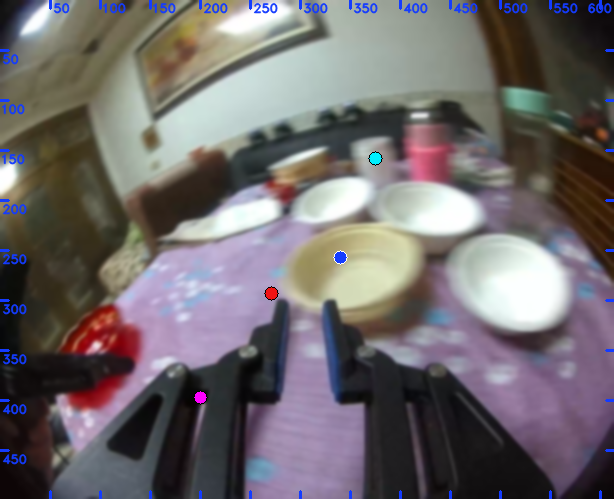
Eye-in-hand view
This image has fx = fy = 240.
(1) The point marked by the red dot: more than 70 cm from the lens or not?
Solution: no
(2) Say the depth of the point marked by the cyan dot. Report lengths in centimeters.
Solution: ~47.7 cm
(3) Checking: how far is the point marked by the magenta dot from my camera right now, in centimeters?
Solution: ~6.2 cm
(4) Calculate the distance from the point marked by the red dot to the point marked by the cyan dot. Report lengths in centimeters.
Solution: ~36.9 cm
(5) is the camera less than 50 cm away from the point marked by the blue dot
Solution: yes
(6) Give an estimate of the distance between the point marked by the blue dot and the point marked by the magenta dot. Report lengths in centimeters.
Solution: ~27.2 cm
